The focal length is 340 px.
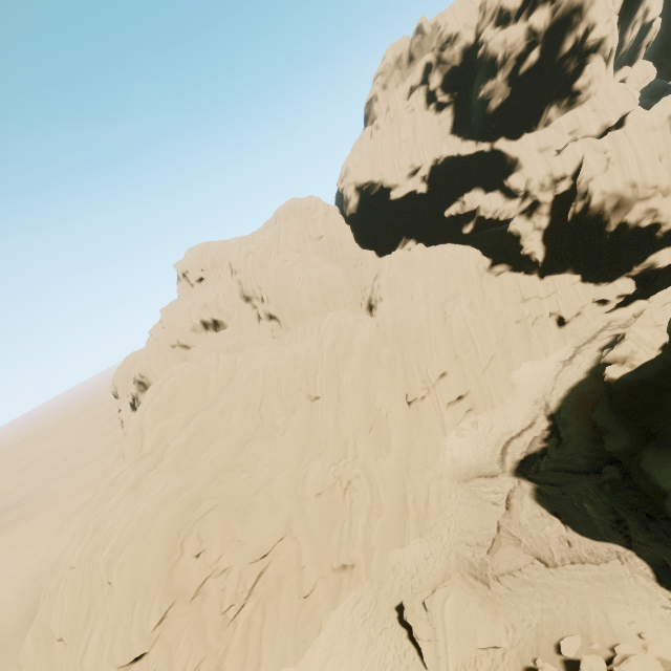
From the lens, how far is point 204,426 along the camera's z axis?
25.3 meters

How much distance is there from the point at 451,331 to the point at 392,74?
144 ft

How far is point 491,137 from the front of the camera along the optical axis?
38.2 m

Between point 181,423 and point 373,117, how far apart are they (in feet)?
173

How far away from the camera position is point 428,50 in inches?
1826

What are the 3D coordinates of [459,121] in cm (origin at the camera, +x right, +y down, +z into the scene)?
(1556, -2686, 4203)

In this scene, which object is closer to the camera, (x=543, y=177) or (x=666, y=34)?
(x=543, y=177)

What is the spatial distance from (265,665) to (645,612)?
18.4 meters

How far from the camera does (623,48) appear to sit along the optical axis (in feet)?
122

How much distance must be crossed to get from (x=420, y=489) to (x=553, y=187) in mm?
32278

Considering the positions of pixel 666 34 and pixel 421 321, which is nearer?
pixel 421 321

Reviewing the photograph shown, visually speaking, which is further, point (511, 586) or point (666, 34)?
point (666, 34)

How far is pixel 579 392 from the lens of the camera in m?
27.6

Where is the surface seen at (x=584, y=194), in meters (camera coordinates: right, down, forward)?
(23.89, -13.53, 32.19)

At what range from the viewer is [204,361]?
29875 millimetres

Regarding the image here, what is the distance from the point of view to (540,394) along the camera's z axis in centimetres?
2980

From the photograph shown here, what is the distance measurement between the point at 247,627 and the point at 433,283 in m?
33.5

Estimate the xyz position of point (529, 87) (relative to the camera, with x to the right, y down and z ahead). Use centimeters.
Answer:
(2007, -2559, 3462)

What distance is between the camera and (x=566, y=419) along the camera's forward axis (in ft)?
85.6

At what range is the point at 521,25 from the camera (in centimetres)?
3322

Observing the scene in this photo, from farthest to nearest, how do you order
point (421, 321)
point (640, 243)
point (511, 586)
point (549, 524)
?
point (640, 243) → point (421, 321) → point (549, 524) → point (511, 586)

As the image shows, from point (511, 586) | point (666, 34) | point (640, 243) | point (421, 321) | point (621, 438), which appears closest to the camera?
point (511, 586)

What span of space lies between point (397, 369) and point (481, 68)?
117 feet
